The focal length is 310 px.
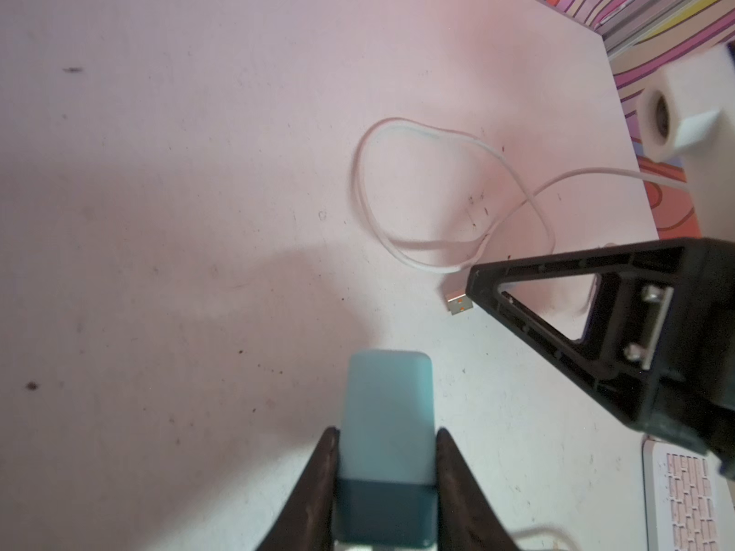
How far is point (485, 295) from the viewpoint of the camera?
0.496 ft

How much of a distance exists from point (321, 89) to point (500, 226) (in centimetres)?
13.5

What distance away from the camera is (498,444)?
170 millimetres

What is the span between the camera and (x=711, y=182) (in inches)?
4.91

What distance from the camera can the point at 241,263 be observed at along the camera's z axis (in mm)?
120

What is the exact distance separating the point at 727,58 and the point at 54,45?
246 mm

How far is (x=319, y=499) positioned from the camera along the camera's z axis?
6.9 cm

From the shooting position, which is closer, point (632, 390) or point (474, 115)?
point (632, 390)

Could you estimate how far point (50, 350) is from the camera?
0.301 feet

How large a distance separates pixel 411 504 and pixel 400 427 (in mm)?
17

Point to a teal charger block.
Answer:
(386, 405)

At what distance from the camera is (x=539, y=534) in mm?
175

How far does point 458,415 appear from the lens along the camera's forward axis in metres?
0.160

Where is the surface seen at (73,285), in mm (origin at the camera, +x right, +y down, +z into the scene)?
(-87, 3, 96)

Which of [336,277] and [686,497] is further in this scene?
[686,497]

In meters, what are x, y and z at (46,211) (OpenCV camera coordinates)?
(-0.095, -0.018, 0.096)

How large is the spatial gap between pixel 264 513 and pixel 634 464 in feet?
0.949

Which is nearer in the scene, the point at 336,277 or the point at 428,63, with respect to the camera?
the point at 336,277
